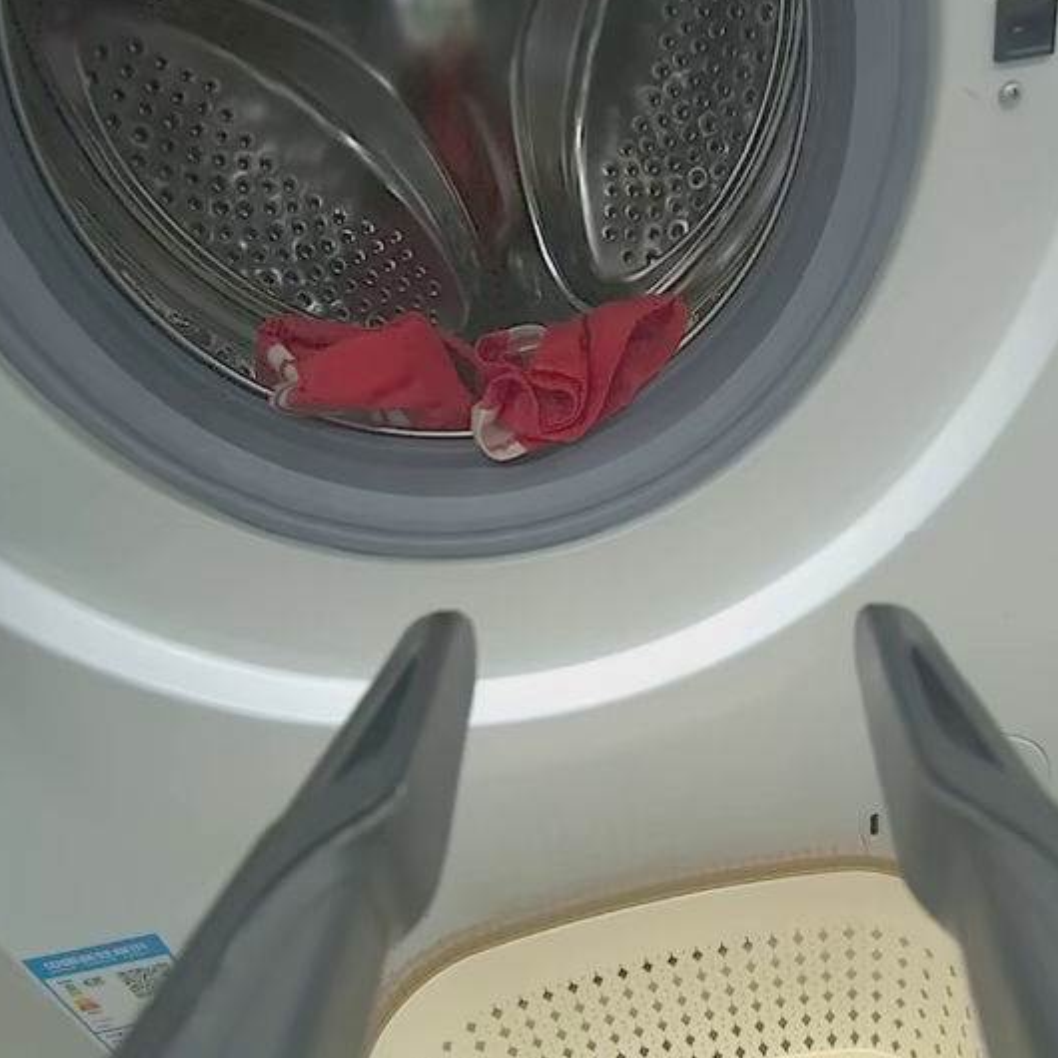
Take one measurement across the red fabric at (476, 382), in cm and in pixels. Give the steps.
Real span ≈ 15.8 cm
Edge pixels: (277, 393), (658, 373)
Span in pixels = sqrt((658 - 277)^2 + (393 - 373)^2) = 382 px
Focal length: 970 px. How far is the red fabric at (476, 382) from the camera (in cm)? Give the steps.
Depth = focal length * real span / span in pixels = 970 * 15.8 / 382 = 40.1 cm
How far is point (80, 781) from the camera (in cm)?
38.7
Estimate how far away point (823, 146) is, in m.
0.335
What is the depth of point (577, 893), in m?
0.486
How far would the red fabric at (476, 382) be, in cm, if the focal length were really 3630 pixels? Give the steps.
Depth = focal length * real span / span in pixels = 3630 * 15.8 / 382 = 150.1 cm
